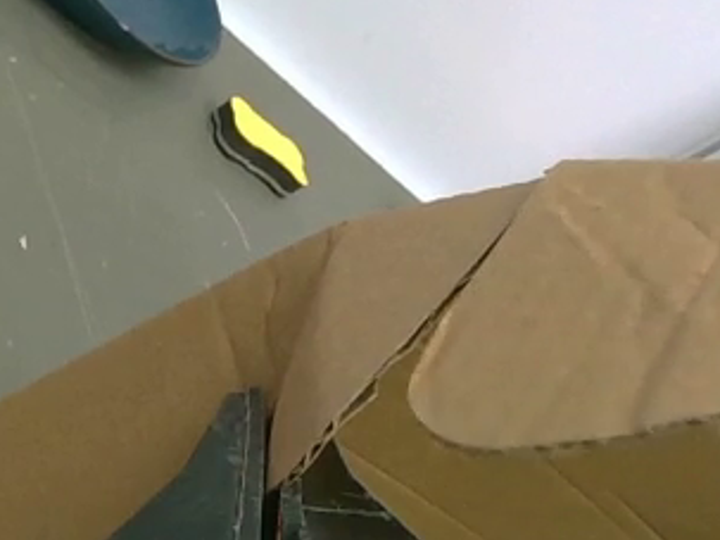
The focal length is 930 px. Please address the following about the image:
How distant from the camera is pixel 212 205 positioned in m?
0.52

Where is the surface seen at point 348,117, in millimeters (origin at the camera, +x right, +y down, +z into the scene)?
(-12, -130, 805)

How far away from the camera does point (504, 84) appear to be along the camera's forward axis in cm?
82.1

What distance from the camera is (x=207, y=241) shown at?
0.50 m

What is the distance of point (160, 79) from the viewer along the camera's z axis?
540 mm

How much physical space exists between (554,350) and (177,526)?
0.04 meters

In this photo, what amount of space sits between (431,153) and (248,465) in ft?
2.53

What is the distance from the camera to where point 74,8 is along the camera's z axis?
468 millimetres

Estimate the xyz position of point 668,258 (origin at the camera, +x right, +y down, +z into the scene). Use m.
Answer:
(0.034, -0.001, 0.106)

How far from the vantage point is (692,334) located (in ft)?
0.32

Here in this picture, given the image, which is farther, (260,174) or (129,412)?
(260,174)

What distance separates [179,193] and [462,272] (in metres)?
0.39

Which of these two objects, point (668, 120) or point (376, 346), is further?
point (668, 120)

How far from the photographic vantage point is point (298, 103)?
0.72 meters

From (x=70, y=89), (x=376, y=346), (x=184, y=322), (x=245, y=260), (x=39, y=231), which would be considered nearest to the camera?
(x=376, y=346)

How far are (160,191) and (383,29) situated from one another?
1.066ft

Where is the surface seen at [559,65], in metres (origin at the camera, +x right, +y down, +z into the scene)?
(0.168, -0.174, 0.817)

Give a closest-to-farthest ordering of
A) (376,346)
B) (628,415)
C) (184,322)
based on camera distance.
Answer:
(628,415)
(376,346)
(184,322)

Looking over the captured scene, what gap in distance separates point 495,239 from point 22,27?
0.39 m

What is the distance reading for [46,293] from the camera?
0.36 metres

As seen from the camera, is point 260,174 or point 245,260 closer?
point 245,260

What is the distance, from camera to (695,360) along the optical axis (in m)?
0.10
